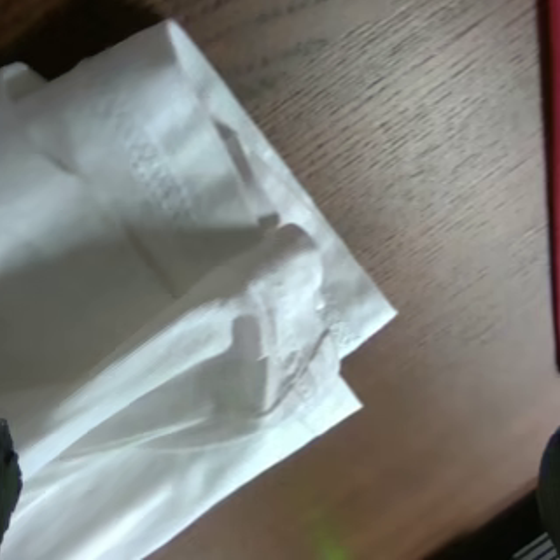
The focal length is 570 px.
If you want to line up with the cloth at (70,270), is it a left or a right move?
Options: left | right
left
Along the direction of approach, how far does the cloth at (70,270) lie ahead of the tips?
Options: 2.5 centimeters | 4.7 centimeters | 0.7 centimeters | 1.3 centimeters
4.7 centimeters
